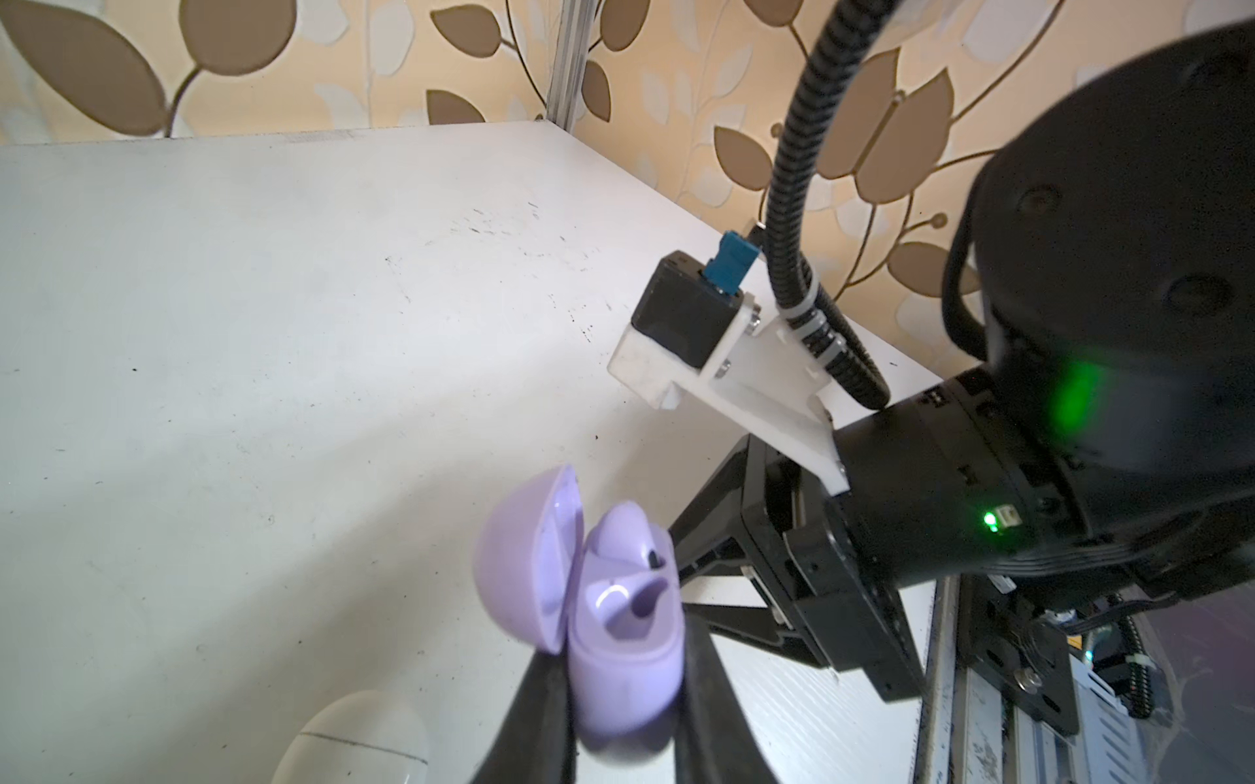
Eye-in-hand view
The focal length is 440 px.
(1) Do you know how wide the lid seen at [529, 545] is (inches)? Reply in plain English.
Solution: The width across the lid seen at [529, 545] works out to 0.8 inches.
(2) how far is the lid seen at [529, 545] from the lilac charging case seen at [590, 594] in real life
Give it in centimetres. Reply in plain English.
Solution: From the lilac charging case seen at [590, 594] to the lid seen at [529, 545] it is 1.4 centimetres.
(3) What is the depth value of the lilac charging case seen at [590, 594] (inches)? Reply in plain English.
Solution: The camera sees the lilac charging case seen at [590, 594] at a depth of 3.2 inches.
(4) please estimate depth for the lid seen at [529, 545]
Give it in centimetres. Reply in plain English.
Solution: The camera is separated from the lid seen at [529, 545] by 7.8 centimetres.
